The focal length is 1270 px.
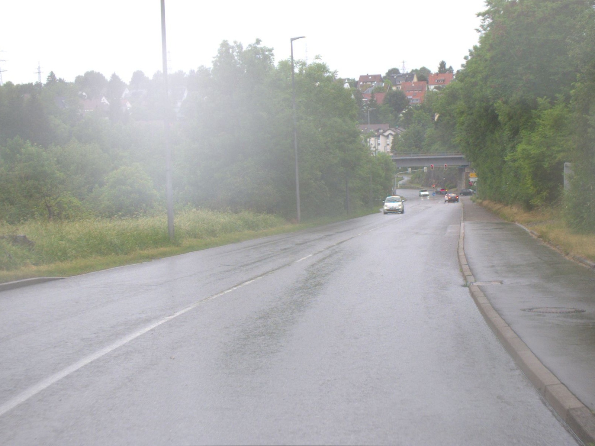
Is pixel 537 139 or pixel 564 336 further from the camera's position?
pixel 537 139

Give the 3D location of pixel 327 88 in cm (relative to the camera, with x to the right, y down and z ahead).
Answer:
(181, -813, 7740)

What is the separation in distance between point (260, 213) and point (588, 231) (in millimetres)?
24165

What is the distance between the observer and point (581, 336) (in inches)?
505

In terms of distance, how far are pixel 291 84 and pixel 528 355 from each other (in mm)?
57559

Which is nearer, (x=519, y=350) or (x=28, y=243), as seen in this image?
(x=519, y=350)

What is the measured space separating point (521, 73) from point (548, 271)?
3715 cm

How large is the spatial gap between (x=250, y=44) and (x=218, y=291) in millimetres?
50480

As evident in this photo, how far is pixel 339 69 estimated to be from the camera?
79290 mm

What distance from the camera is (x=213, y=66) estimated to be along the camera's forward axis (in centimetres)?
6930

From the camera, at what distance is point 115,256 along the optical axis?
31.3 metres

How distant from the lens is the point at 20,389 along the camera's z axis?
9.95 meters

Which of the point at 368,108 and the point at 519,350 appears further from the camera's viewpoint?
the point at 368,108

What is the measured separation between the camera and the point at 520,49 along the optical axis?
191 ft

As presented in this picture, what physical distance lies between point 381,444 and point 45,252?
20111 mm

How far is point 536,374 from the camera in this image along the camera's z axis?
10.5 metres

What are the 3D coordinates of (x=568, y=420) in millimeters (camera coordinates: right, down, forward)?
(1797, 1299, 8480)

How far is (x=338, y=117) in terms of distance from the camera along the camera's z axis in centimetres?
7807

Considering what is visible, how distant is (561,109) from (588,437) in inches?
1856

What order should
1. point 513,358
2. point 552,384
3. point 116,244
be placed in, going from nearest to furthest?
point 552,384, point 513,358, point 116,244

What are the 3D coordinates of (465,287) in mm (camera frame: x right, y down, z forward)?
(2685, 1036, 20486)

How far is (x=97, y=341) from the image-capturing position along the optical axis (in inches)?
525

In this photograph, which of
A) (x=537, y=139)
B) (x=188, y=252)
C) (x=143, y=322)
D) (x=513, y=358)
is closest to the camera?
(x=513, y=358)
